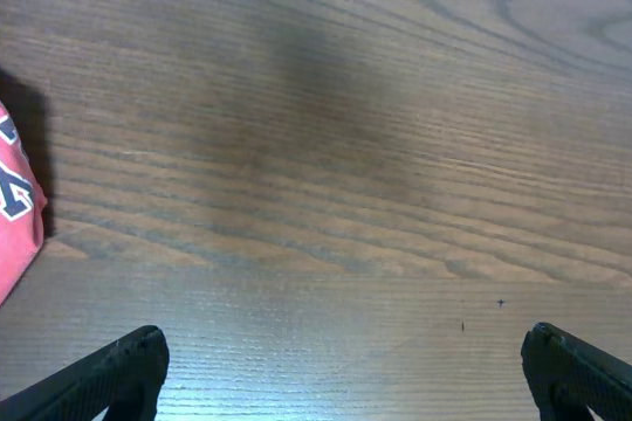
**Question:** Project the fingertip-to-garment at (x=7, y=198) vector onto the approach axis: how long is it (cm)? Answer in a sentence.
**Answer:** Counting only the direction the gripper points, the garment at (x=7, y=198) is ahead of the jaw tips by 10.8 cm.

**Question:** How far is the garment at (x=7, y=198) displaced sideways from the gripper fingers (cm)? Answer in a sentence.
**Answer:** Measured left/right from the fingertips, the garment at (x=7, y=198) sits 17.7 cm left.

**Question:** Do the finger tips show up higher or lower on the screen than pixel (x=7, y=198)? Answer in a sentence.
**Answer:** The finger tips are lower in the image.

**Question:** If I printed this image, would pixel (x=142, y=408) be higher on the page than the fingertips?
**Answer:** No.

